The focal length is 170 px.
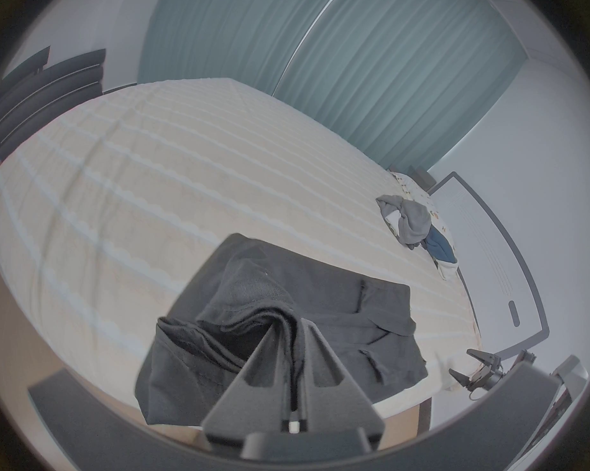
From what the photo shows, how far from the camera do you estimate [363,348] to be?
214 mm

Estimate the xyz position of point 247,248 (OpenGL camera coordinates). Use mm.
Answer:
(-59, -17, -202)

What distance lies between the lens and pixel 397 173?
1.27m

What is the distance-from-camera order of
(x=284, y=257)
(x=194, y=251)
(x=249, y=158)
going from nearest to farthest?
(x=194, y=251) → (x=284, y=257) → (x=249, y=158)

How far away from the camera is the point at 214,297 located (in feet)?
0.48

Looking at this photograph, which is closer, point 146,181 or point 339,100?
point 146,181

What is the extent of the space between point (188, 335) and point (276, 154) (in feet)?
1.45

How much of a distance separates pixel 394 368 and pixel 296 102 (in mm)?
1697

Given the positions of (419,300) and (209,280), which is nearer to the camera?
(209,280)

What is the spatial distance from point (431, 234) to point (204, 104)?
1.05 metres

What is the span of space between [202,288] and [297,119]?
3.228 ft

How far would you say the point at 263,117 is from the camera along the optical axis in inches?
22.81

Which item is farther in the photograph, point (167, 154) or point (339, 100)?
point (339, 100)

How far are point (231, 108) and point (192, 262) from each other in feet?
1.96

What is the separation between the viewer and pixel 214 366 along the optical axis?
11.8 centimetres

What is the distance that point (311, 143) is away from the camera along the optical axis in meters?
0.64

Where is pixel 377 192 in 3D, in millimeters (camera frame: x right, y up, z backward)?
(379, 197, -706)

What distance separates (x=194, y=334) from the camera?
121 mm

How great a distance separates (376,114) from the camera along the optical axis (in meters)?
1.17

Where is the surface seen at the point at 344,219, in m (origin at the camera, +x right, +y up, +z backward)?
(0.123, 0.041, -0.407)

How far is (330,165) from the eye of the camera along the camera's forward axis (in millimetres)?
590

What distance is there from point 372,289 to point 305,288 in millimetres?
156

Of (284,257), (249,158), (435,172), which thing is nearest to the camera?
(284,257)
